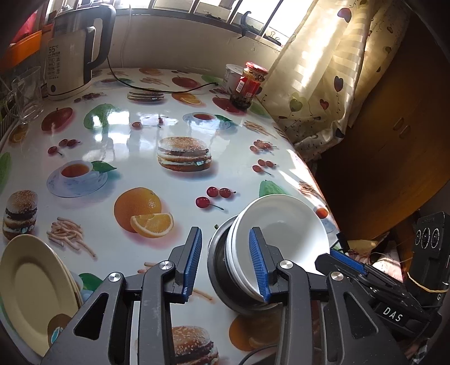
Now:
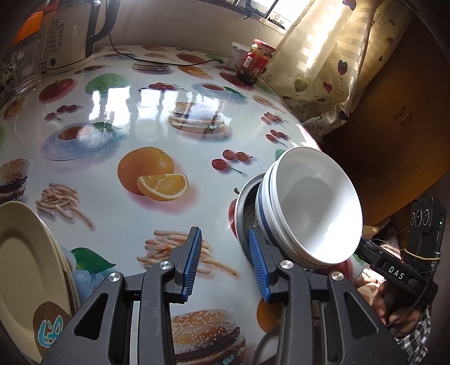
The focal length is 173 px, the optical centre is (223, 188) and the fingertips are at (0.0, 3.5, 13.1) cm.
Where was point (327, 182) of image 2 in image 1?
[298, 225]
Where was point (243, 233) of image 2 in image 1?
[214, 269]
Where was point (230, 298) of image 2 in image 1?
[206, 318]
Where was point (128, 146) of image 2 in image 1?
[122, 186]
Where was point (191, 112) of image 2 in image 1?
[180, 148]
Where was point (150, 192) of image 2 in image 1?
[141, 230]
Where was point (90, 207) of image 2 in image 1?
[92, 240]
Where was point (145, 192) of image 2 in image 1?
[137, 230]
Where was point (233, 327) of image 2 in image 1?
[208, 341]
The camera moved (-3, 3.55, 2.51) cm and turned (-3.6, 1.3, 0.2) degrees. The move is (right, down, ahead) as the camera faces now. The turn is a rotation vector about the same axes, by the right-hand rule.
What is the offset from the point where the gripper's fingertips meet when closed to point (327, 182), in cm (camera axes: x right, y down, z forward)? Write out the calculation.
In image 1: (298, 225)
Lens distortion: too large to triangulate
Estimated depth ≈ 16.0 cm
Right of the camera ≈ 11.1 cm
Down from the camera ≈ -0.7 cm
Offset = (right, down, depth) - fingertips = (11.1, -0.7, 16.0) - (0.0, 3.5, 13.1) = (11.1, -4.2, 2.9) cm
Between the fingers? no
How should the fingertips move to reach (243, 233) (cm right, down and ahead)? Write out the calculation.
In image 1: (214, 269)
Lens distortion: too large to triangulate
Estimated depth ≈ 15.2 cm
Right of the camera = (x - centre x) × depth / focal length = (243 - 223) × 15.2 / 173 = 1.8 cm
Down from the camera = (y - centre y) × depth / focal length = (233 - 188) × 15.2 / 173 = 4.0 cm
Offset = (right, down, depth) - fingertips = (1.8, 4.0, 15.2) - (0.0, 3.5, 13.1) = (1.8, 0.5, 2.1) cm
Between the fingers? no
